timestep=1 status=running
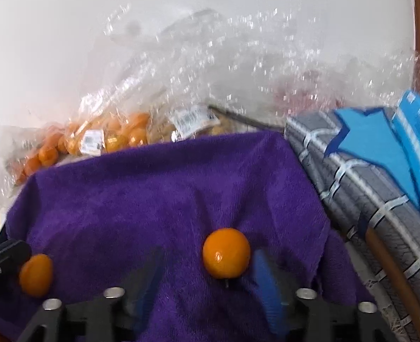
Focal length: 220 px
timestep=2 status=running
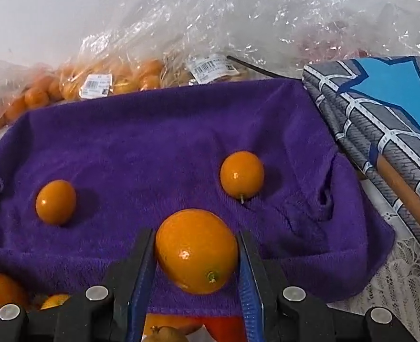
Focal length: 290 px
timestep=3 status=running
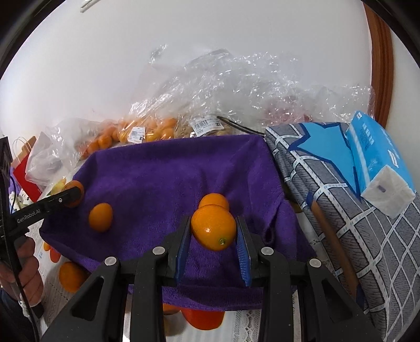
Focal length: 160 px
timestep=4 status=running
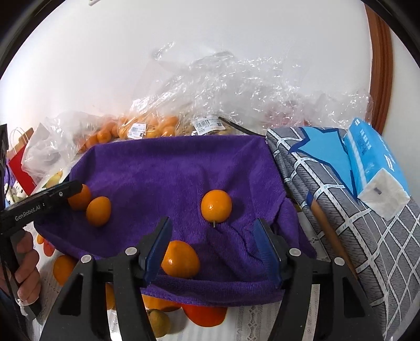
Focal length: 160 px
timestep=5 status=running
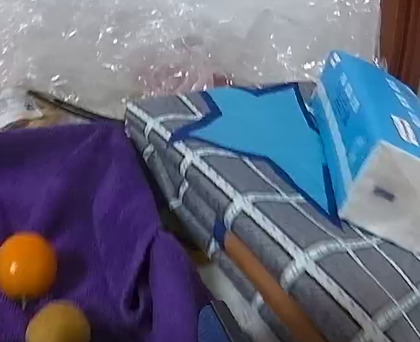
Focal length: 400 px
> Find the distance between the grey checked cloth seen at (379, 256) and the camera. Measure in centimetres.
20.5 centimetres
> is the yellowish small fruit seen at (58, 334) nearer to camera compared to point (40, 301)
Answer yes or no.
Yes
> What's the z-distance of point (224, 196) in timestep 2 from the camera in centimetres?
20.9 centimetres
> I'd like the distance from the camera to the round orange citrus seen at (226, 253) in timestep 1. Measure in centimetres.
12.4 centimetres
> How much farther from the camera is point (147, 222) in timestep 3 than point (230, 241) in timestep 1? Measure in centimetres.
4.8 centimetres
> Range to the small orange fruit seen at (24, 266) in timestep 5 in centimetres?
16.7 centimetres
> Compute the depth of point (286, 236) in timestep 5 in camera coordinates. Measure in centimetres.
17.7 centimetres
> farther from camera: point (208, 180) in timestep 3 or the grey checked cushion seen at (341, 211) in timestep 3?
Point (208, 180) in timestep 3
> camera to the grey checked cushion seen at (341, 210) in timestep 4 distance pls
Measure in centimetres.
11.0 centimetres
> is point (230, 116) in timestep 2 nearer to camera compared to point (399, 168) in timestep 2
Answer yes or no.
No
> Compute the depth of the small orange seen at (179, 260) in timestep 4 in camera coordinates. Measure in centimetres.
11.1 centimetres
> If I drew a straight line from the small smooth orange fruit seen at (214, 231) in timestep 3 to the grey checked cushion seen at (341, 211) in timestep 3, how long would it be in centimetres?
11.0 centimetres
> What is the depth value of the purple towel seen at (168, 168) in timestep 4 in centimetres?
24.3 centimetres
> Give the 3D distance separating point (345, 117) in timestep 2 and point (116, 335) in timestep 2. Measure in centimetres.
22.7 centimetres
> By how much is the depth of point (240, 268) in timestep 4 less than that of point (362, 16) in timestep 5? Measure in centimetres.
36.8 centimetres
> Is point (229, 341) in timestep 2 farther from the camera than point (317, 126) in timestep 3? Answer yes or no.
No
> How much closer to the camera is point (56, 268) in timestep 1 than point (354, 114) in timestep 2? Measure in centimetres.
5.2 centimetres
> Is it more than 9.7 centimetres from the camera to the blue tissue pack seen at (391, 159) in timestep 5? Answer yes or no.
Yes
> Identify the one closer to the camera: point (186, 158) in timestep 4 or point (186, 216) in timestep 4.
Point (186, 216) in timestep 4
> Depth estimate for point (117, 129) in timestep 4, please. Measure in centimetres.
36.0 centimetres
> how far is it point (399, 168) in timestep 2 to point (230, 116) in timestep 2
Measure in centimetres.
17.1 centimetres
